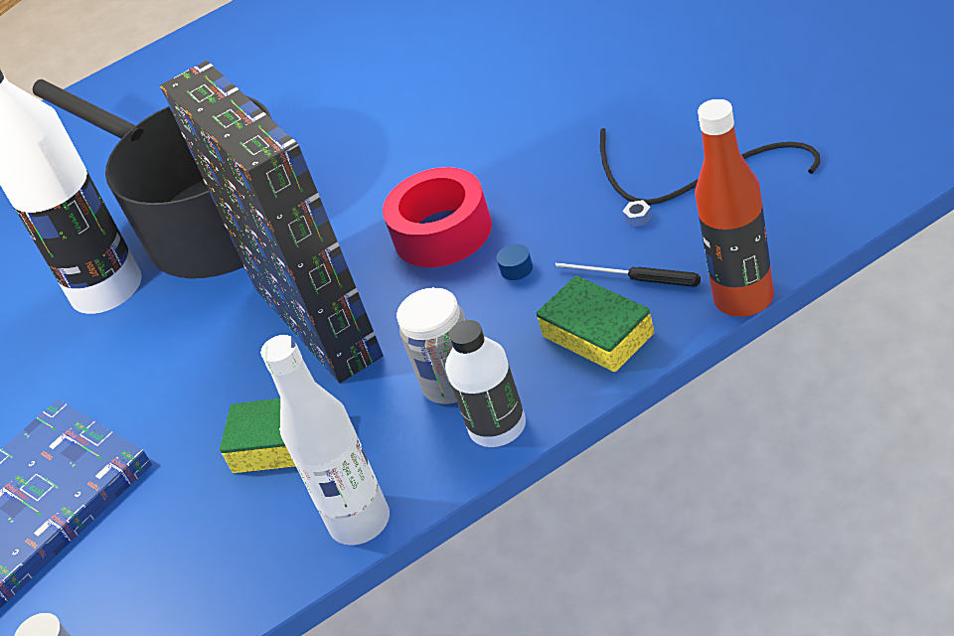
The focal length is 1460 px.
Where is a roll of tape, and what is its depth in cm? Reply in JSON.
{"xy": [431, 200], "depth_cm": 164.9}
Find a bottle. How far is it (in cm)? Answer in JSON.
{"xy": [731, 218], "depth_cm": 134.5}
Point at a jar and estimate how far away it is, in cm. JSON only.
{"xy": [430, 339], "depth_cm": 137.9}
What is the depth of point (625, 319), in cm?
141.8
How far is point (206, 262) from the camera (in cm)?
165.9
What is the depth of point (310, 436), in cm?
124.5
